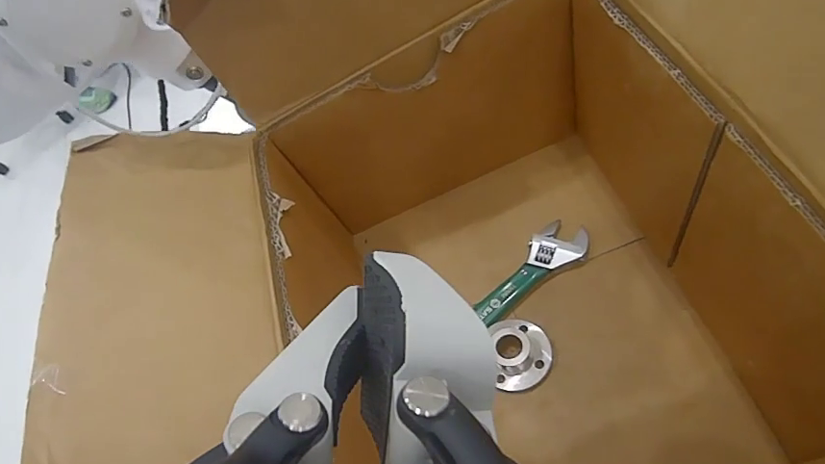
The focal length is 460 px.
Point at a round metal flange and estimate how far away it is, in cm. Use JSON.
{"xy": [517, 356], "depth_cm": 33.1}
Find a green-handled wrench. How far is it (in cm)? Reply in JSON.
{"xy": [530, 265], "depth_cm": 35.5}
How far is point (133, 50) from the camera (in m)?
0.274
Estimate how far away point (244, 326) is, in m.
0.243
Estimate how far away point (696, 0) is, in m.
0.196
